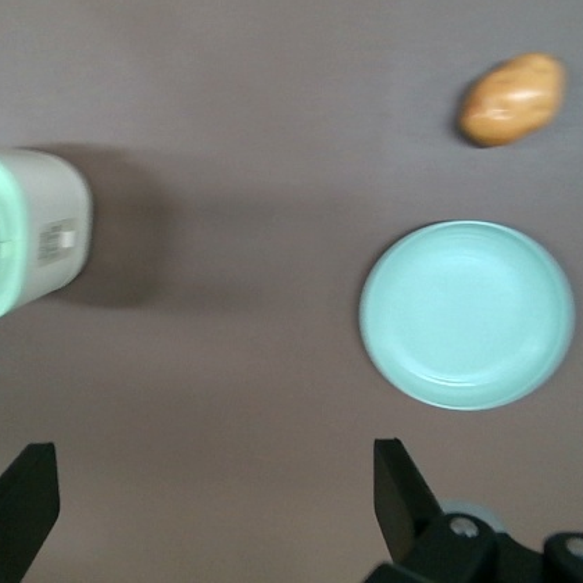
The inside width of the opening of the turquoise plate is 18.6 cm.
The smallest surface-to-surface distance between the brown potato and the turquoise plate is 7.4 cm.
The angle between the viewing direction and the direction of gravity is 15 deg.
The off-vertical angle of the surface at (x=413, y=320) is 88 deg.
